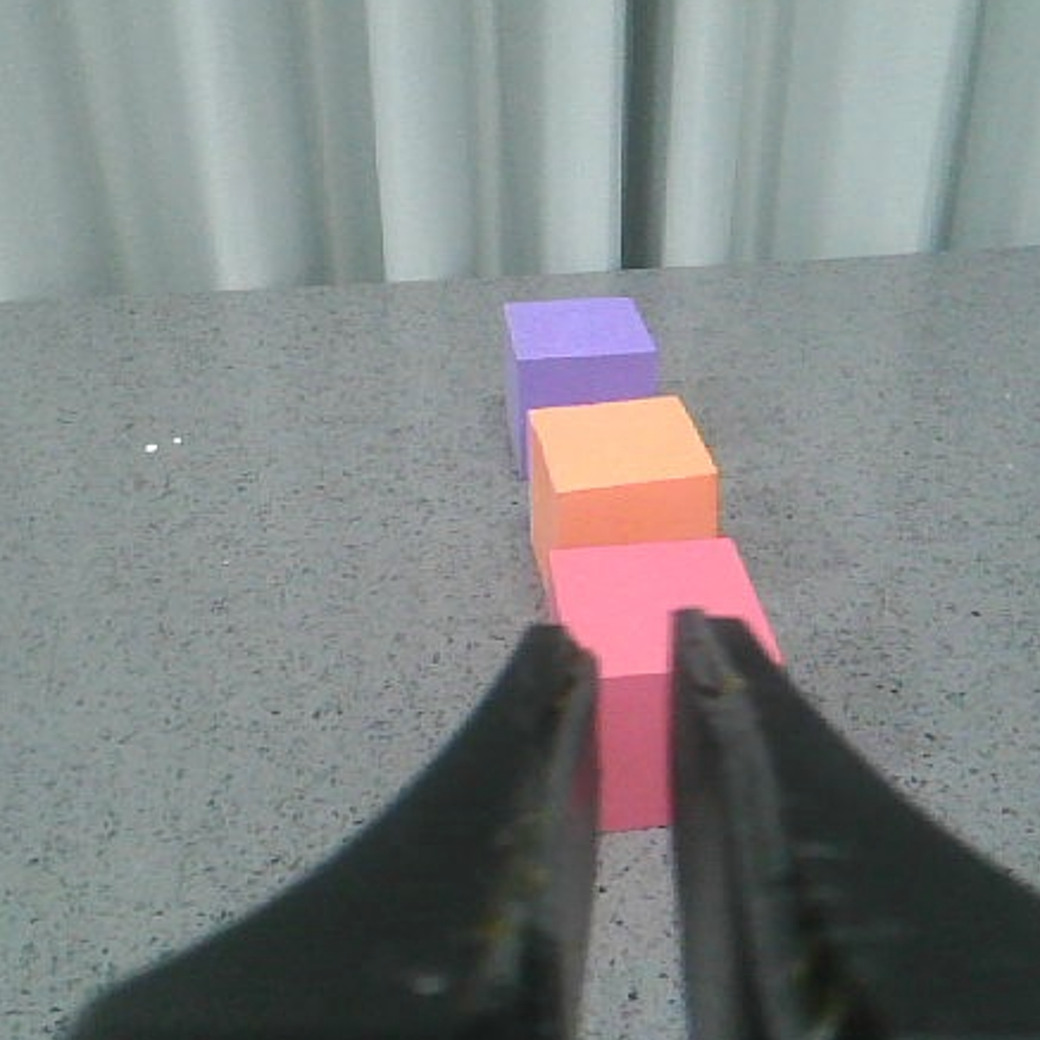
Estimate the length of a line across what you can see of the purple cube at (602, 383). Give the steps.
Actual span ≈ 6.5 cm
Edges: (508, 390), (658, 380)
Span in pixels = √((658 - 508)² + (390 - 380)²) = 150 px
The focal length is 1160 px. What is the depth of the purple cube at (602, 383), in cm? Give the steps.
Depth = focal length · actual span / span in pixels = 1160 · 6.5 / 150 = 50.3 cm
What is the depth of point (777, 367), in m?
0.62
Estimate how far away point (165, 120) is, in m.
0.66
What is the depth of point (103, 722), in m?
0.38
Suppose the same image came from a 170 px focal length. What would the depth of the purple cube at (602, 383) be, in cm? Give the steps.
Depth = focal length · actual span / span in pixels = 170 · 6.5 / 150 = 7.4 cm
